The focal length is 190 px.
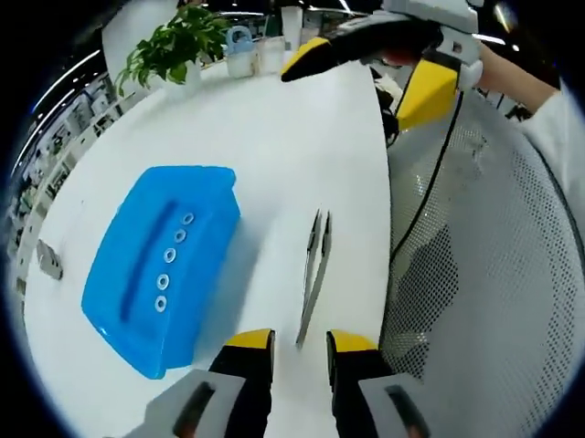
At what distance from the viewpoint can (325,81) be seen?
0.408 metres

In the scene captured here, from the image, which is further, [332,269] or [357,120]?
[357,120]

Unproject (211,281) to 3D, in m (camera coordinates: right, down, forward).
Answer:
(-0.074, 0.037, 0.141)

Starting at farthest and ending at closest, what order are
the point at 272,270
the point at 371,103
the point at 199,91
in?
the point at 199,91 → the point at 371,103 → the point at 272,270

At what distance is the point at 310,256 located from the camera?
163 millimetres

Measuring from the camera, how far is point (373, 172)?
8.56 inches

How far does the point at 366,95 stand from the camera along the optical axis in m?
0.368

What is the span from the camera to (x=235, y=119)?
0.282 metres

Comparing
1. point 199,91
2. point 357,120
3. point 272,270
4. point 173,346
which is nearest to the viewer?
point 173,346

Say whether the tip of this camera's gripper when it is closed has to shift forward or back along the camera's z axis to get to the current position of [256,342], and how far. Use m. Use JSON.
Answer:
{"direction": "back", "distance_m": 0.028}

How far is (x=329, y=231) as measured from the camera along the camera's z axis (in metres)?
0.176

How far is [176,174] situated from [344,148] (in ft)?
0.679

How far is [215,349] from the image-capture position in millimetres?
122

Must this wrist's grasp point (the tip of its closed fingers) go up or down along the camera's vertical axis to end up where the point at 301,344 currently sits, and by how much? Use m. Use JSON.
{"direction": "down", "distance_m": 0.023}

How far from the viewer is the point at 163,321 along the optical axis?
0.123 meters

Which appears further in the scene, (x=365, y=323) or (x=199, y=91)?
(x=199, y=91)

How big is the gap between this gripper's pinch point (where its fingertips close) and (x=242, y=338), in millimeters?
44

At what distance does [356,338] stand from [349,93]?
491 mm

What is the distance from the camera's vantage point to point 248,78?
0.431 m

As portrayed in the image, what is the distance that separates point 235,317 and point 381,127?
35.3 centimetres

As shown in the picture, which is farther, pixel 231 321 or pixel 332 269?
pixel 332 269

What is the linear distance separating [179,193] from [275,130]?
0.552 ft

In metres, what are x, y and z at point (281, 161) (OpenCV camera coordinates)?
(-0.026, -0.092, 0.221)

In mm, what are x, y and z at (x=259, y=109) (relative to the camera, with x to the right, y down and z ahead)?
(-83, -237, 298)

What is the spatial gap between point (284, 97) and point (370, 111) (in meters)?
0.182

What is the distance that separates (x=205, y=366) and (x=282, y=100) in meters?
0.434

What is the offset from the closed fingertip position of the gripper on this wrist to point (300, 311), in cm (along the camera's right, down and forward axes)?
(-0.6, 0.0, 2.5)
